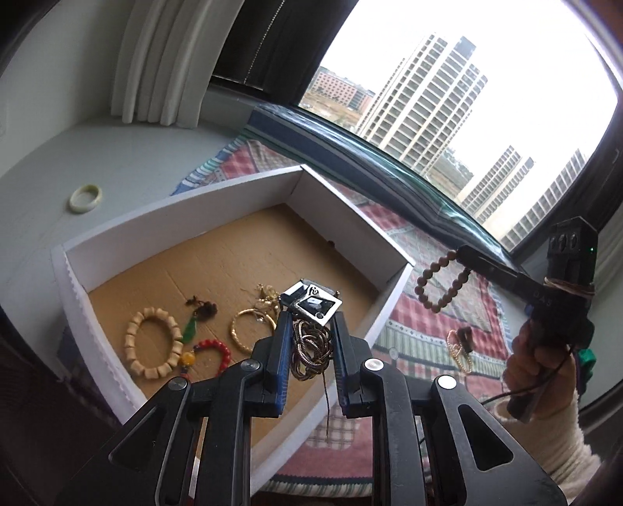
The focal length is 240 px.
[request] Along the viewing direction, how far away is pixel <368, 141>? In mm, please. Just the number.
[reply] 788
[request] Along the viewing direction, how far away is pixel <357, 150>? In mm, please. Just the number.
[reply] 691
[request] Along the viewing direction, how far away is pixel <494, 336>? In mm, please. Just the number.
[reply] 619
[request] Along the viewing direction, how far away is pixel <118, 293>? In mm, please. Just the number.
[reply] 252
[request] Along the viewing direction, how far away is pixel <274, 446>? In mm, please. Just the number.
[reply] 167
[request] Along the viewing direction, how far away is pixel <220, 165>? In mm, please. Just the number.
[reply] 518
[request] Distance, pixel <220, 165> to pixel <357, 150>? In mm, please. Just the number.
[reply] 420
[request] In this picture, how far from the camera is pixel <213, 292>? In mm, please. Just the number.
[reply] 328
